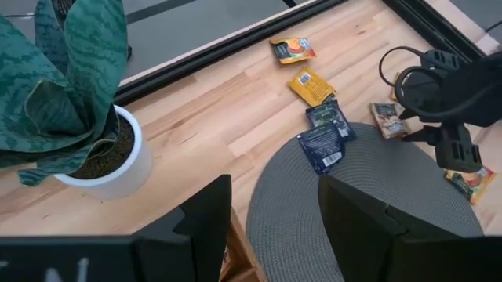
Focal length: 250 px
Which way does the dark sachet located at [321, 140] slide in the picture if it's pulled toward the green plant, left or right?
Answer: Left
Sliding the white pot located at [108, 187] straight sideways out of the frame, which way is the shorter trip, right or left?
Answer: Left
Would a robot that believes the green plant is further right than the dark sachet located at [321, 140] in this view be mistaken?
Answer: Yes
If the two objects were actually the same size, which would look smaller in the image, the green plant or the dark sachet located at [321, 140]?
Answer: The dark sachet
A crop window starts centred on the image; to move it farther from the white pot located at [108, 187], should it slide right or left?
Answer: Right
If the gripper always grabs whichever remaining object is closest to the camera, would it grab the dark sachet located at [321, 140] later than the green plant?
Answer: Yes
